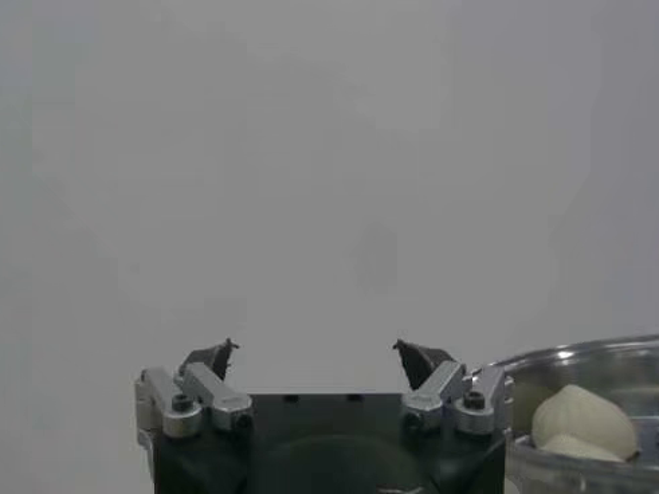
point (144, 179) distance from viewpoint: 59.0 centimeters
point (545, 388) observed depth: 42.8 centimeters
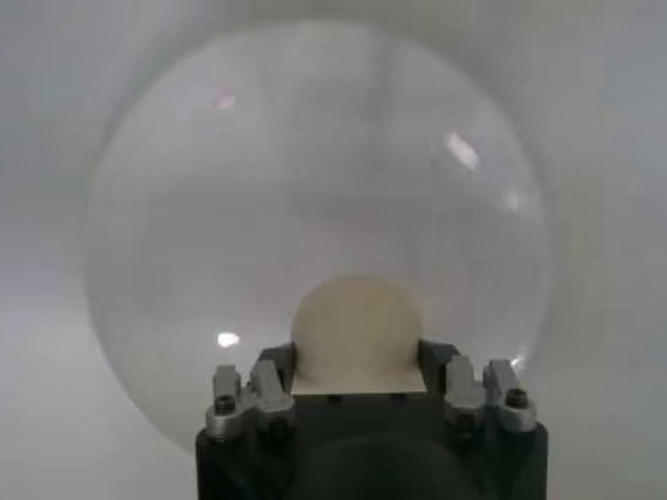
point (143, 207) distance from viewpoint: 30.6 centimeters
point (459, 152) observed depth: 32.3 centimeters
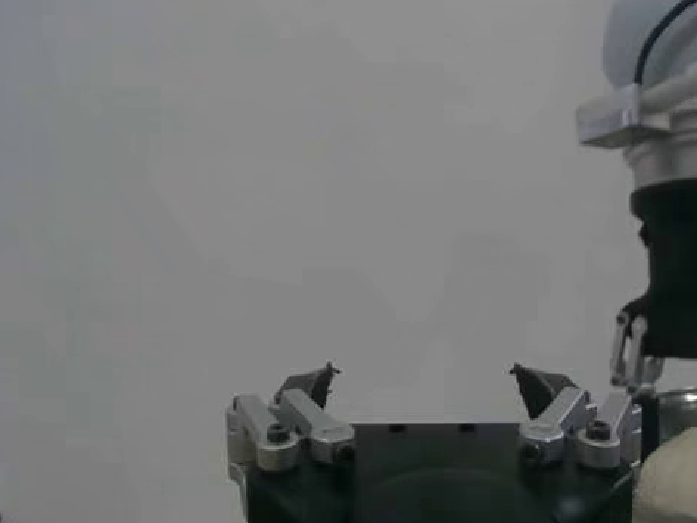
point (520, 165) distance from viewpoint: 61.9 centimeters
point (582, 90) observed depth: 61.6 centimeters
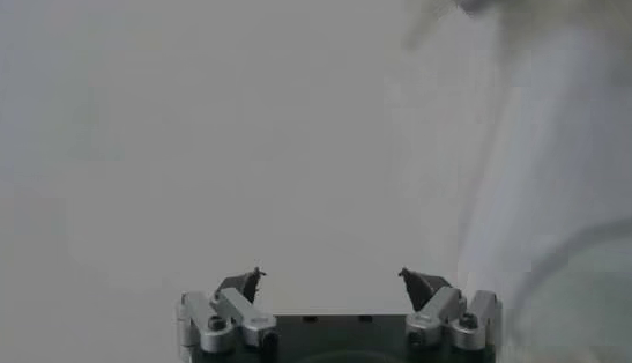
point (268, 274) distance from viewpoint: 55.2 centimeters
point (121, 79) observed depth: 53.3 centimeters
